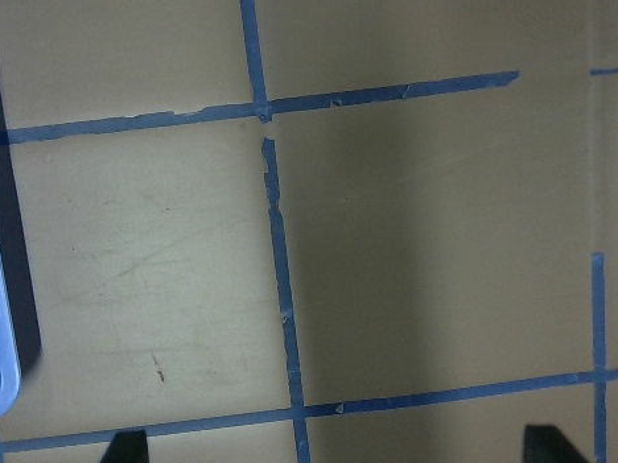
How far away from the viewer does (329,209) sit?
0.455 metres

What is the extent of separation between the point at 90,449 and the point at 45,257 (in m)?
0.159

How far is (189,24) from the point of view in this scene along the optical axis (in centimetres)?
42.1

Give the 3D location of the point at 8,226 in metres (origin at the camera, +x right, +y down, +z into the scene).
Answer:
(-0.221, -0.004, 0.442)

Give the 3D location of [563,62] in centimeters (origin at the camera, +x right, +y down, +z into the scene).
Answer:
(18.3, -12.2, 44.4)

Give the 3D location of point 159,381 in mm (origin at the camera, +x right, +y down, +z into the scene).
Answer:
(-117, 117, 475)

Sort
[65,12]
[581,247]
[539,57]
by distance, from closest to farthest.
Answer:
[65,12] < [539,57] < [581,247]

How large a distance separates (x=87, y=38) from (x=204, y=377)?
0.266 meters

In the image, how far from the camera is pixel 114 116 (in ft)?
1.414

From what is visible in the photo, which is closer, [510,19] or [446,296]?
[510,19]

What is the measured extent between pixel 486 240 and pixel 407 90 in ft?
0.423

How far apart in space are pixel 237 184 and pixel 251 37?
0.105m

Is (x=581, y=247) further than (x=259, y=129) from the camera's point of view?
Yes

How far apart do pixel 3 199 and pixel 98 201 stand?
6.9cm

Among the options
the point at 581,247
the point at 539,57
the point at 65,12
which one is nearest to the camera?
the point at 65,12

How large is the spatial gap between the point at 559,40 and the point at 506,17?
42 mm

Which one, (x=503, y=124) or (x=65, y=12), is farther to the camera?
(x=503, y=124)

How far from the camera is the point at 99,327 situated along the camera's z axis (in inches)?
18.22

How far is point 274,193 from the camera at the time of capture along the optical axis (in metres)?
0.450

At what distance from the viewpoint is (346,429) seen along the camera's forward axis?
1.621 ft

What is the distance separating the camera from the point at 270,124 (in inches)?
17.30

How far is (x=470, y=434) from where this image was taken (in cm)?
50.3

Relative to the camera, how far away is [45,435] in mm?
479
